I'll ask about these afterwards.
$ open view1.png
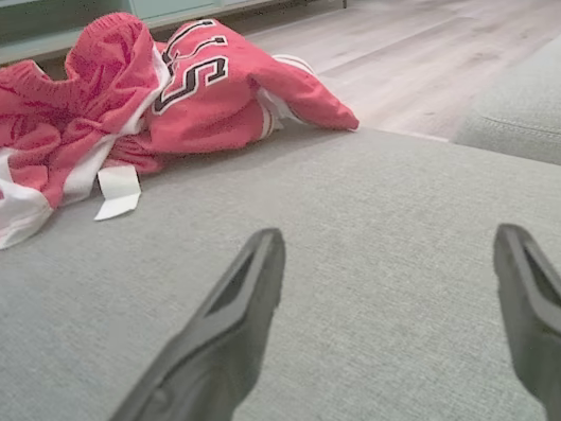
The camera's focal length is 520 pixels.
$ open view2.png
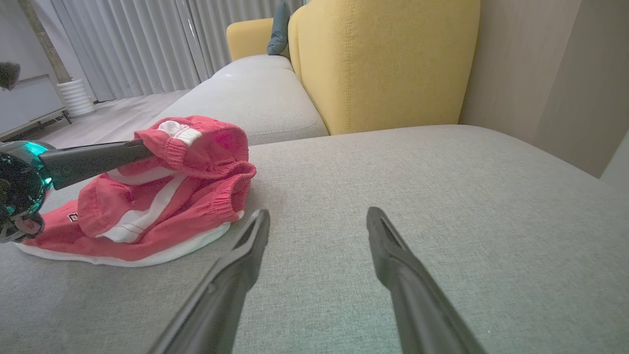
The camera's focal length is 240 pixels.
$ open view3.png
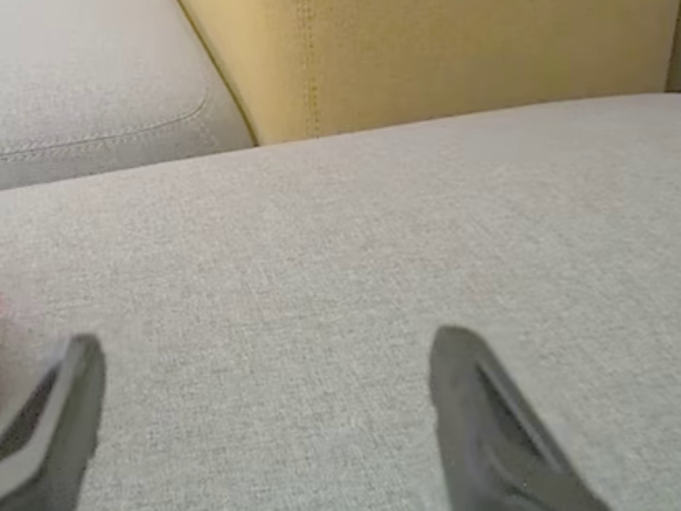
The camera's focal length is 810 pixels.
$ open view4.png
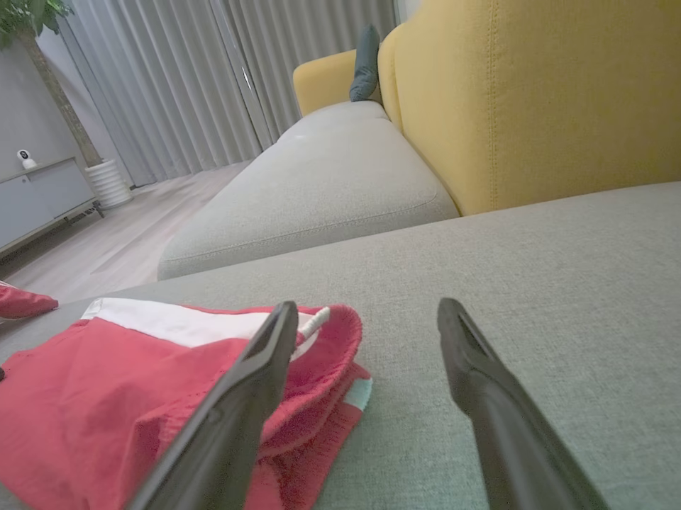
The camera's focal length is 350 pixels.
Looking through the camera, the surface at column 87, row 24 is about 3.350 metres away.
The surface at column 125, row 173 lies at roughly 3.932 metres from the camera.
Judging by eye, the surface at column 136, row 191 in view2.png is 0.232 metres from the camera.
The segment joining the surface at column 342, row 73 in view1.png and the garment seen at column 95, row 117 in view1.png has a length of 1.624 metres.
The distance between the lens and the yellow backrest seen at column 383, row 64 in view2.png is 0.495 metres.
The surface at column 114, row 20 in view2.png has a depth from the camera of 2.854 metres.
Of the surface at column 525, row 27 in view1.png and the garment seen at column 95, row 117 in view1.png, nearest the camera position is the garment seen at column 95, row 117 in view1.png.
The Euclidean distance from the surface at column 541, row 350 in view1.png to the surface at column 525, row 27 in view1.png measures 2.711 metres.
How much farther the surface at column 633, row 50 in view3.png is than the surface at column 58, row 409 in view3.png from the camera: 0.539 metres.
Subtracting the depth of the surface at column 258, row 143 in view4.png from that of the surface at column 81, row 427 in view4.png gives -3.605 metres.
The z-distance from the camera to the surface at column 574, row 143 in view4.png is 0.451 metres.
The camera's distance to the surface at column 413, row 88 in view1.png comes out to 1.719 metres.
